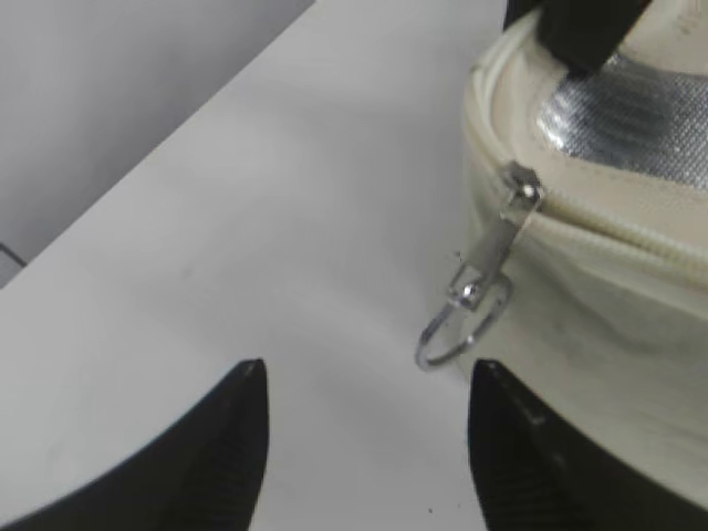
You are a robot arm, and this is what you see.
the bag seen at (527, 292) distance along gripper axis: 45 mm
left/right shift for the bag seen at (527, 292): 47 mm right
